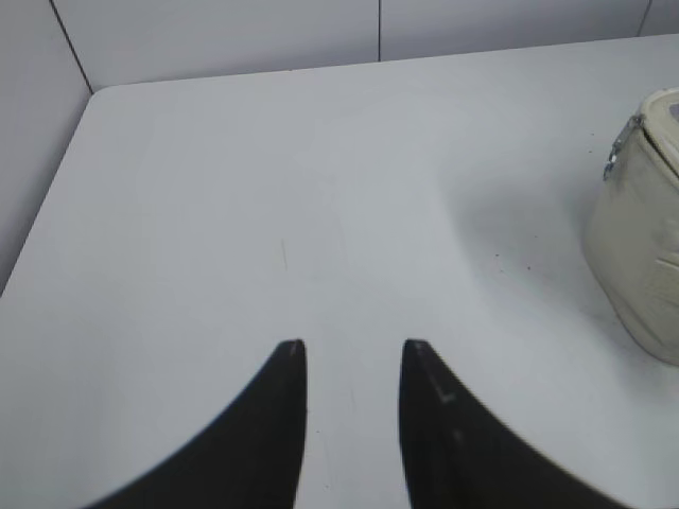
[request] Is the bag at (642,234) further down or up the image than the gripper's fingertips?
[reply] Up
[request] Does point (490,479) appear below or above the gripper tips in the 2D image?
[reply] Below
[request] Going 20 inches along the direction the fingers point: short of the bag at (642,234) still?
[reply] No
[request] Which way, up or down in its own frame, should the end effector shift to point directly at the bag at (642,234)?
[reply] Down
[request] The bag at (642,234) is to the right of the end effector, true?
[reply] Yes
